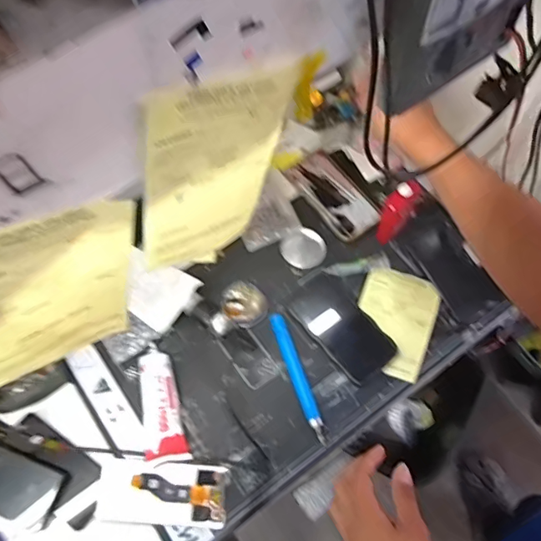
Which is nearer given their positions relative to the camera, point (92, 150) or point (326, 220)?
point (92, 150)

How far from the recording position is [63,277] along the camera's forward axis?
31.5cm

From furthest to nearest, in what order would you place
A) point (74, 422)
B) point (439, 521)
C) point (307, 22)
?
1. point (439, 521)
2. point (74, 422)
3. point (307, 22)

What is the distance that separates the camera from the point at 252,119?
301 millimetres

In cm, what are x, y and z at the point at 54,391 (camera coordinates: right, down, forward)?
(-29.2, 16.6, 67.4)

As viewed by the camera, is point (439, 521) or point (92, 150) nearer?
point (92, 150)

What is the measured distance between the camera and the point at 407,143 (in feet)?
1.68

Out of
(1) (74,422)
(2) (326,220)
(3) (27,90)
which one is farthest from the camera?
(2) (326,220)

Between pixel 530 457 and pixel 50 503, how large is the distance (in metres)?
1.18

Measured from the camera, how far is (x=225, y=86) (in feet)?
0.89

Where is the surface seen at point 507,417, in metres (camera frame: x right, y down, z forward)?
(0.646, 0.400, 1.299)

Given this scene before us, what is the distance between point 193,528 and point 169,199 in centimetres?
45.2

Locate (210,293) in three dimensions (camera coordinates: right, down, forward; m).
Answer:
(-0.088, 0.034, 0.729)

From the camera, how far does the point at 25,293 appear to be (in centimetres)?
30.1

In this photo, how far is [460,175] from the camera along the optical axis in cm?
48.7

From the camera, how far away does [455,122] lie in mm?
609

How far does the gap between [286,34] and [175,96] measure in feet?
0.24

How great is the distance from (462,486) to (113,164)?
4.221ft

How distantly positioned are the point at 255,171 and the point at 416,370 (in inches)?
16.33

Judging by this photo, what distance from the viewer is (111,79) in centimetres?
22.9

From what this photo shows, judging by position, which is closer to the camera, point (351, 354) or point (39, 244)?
point (39, 244)

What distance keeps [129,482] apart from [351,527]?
0.944ft

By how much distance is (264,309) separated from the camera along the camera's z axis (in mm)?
707
